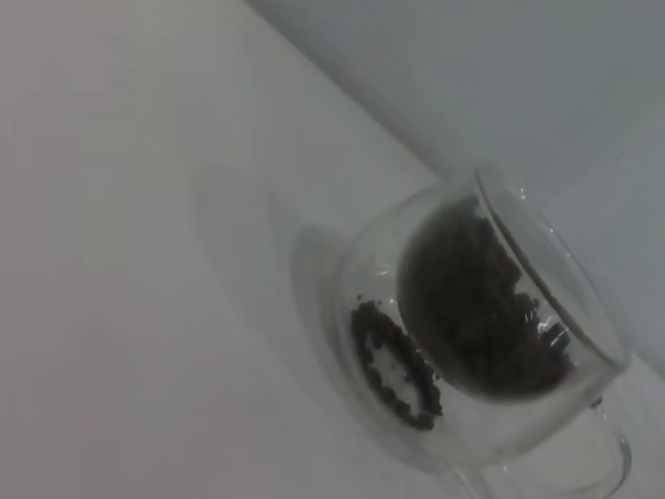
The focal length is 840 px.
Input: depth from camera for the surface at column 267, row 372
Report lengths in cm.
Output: 25.6
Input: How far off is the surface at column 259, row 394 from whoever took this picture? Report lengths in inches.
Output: 9.6
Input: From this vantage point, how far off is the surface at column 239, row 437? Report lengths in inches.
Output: 8.9
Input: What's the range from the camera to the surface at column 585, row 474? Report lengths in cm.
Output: 45.2
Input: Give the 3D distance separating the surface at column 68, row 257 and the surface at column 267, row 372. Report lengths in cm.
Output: 7.3
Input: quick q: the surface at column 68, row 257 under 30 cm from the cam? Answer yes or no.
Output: Yes
